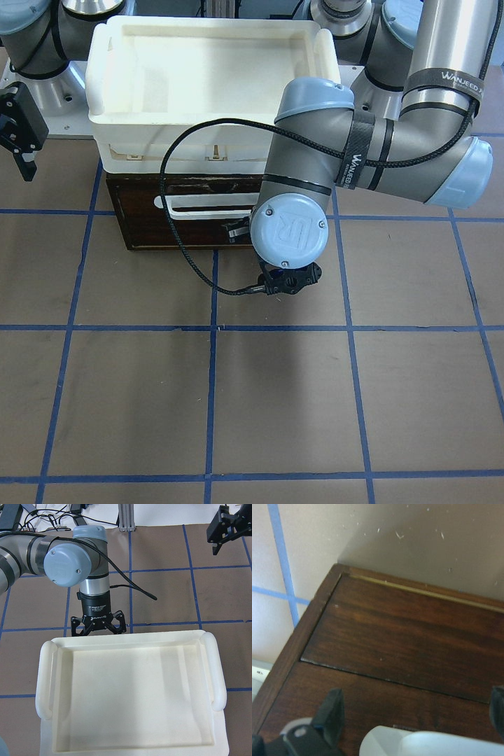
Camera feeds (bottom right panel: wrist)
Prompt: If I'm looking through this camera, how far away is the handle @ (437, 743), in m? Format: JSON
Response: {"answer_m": 0.169}

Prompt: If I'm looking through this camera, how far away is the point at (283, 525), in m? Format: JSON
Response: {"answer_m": 0.237}

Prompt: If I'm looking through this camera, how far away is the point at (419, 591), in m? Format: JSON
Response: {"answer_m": 0.236}

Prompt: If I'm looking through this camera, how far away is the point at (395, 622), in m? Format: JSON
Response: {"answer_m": 0.210}

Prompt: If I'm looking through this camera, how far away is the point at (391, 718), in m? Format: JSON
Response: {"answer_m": 0.160}

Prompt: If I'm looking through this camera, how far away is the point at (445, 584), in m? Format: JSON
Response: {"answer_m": 0.243}

